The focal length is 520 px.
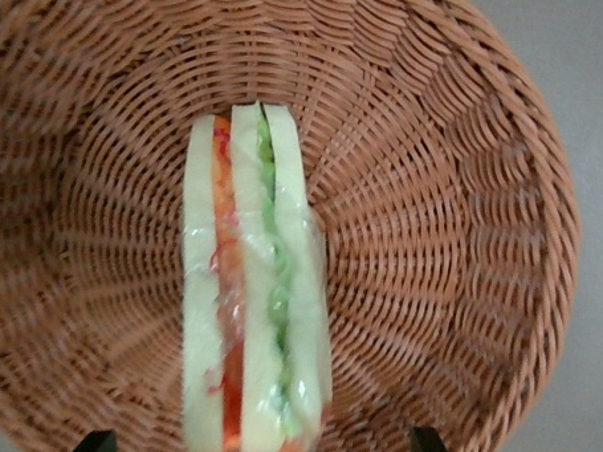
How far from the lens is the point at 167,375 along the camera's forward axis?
0.277m

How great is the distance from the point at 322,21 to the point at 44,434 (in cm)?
23.3

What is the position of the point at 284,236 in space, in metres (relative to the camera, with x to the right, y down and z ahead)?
(-0.007, 0.004, 0.210)

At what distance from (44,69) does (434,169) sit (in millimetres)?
180

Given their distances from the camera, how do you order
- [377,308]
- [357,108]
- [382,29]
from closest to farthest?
[382,29] < [357,108] < [377,308]

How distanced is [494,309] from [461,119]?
9.3 centimetres

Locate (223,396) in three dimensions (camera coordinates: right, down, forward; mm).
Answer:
(-30, 67, 203)

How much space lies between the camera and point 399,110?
24.4cm

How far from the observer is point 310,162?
0.253 meters

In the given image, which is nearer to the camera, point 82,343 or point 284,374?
point 284,374

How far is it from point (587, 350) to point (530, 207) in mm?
109

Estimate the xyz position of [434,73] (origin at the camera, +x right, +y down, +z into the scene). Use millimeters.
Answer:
(60, -68, 228)

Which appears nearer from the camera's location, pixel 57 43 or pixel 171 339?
pixel 57 43

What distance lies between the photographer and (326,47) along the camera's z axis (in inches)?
9.44

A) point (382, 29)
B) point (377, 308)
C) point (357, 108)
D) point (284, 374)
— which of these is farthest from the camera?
point (377, 308)

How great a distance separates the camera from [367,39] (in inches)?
9.11

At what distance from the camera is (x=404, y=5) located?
0.682 feet

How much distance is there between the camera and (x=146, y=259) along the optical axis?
0.265 meters

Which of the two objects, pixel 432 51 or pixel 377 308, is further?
pixel 377 308

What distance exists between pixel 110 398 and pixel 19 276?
0.253ft

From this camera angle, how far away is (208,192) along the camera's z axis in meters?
0.212

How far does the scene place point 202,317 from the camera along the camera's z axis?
205mm

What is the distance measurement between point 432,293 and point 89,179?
0.591 ft
